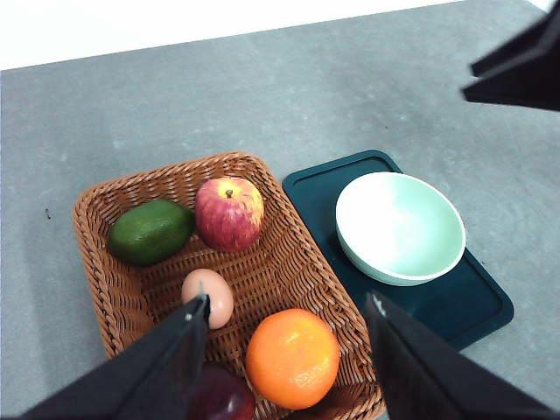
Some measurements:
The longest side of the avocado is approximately 85 millimetres.
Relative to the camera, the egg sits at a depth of 364 millimetres.
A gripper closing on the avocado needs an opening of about 58 millimetres.
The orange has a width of 73 millimetres.
